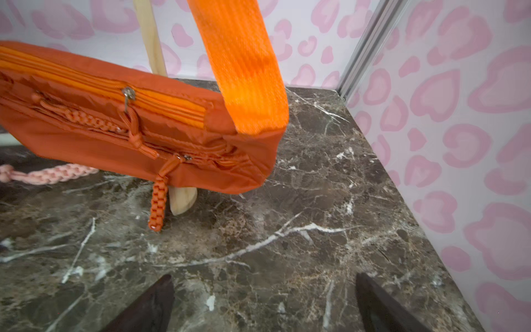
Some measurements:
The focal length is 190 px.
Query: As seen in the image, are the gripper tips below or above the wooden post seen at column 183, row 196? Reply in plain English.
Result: The gripper tips appear below the wooden post seen at column 183, row 196 in the image.
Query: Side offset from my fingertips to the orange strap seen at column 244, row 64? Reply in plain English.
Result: The side offset from the fingertips to the orange strap seen at column 244, row 64 works out to 0.6 inches to the left.
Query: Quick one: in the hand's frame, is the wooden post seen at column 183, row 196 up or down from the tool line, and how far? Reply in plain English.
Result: The up/down move of the end effector in its own frame that lines it up with the wooden post seen at column 183, row 196 is 1.4 inches down.
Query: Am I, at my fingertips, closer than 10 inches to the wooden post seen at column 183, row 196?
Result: yes
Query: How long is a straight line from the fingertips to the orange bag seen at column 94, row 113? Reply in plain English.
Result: From the end effector fingertips to the orange bag seen at column 94, row 113 it is 8.5 inches.
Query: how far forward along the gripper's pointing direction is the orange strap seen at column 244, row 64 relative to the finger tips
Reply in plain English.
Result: The approach depth from the fingertips to the orange strap seen at column 244, row 64 is about 1.8 inches.
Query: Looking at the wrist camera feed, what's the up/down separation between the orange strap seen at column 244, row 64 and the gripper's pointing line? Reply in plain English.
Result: In the wrist view, the vertical jog that puts the tool tip in line with the orange strap seen at column 244, row 64 is 3.5 inches up.
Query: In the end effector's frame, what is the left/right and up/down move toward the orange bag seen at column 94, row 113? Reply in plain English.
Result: In the gripper's frame, pointing the fingers straight at the orange bag seen at column 94, row 113 calls for a shift of 6.8 inches to the left and 2.0 inches up.
